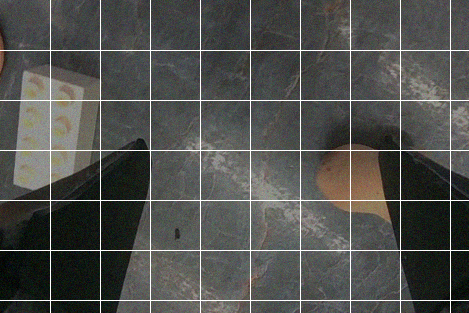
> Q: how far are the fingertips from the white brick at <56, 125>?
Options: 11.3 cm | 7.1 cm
11.3 cm
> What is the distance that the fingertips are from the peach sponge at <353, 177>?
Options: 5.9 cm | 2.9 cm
5.9 cm
